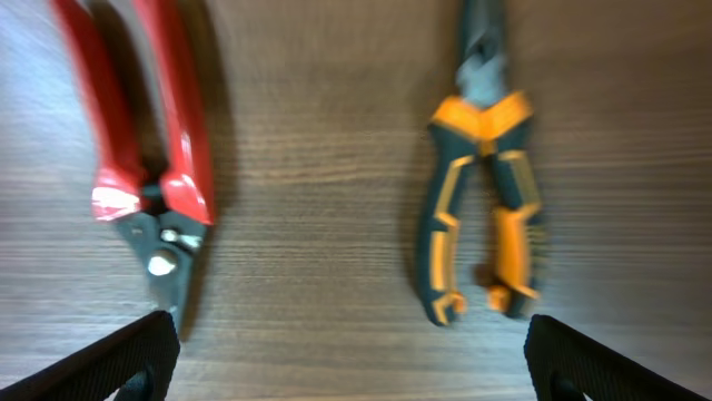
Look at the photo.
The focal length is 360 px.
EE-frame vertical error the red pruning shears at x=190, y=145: up: 30 millimetres
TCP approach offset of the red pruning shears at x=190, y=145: 71 millimetres
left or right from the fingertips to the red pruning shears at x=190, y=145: left
